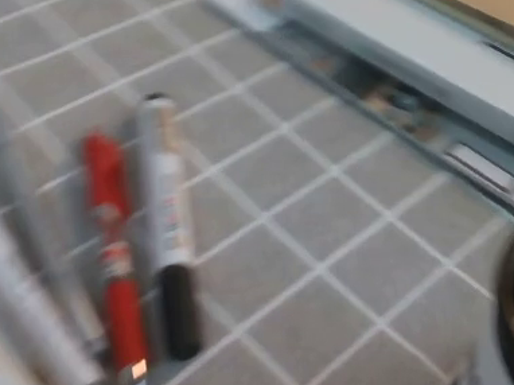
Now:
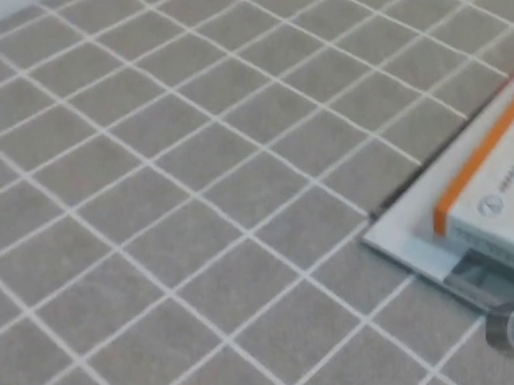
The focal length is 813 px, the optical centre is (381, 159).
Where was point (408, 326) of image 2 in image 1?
[225, 59]
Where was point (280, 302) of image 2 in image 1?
[125, 26]
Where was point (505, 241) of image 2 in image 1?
[316, 10]
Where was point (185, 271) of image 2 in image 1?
out of view
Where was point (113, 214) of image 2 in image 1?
out of view
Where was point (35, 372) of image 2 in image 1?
out of view
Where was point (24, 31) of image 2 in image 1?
out of view
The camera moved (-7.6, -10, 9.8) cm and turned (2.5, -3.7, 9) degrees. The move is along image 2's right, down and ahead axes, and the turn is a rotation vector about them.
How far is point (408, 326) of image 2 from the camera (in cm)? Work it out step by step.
In image 1: (225, 59)
Lens distortion: small
Corrected for the turn = (225, 59) rotated by (-2.5, 3.7, -9) degrees = (268, 117)
Disparity in y = 117 − 326 = -209 px
Pixels from centre = 117 − 159 = -42 px
Depth = (focal length × move down − pixels from centre × move ahead) ÷ disparity = (813 × (-10) − (-42) × 9.8) ÷ (-209) = (-8130 − (-411.6)) ÷ (-209) = -7718.4 ÷ (-209) = 36.9 cm
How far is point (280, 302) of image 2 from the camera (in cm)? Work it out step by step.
In image 1: (125, 26)
Lens distortion: small
Corrected for the turn = (125, 26) rotated by (-2.5, 3.7, -9) degrees = (168, 101)
Disparity in y = 101 − 302 = -201 px
Pixels from centre = 101 − 159 = -58 px
Depth = (focal length × move down − pixels from centre × move ahead) ÷ disparity = (813 × (-10) − (-58) × 9.8) ÷ (-201) = (-8130 − (-568.4)) ÷ (-201) = -7561.6 ÷ (-201) = 37.6 cm
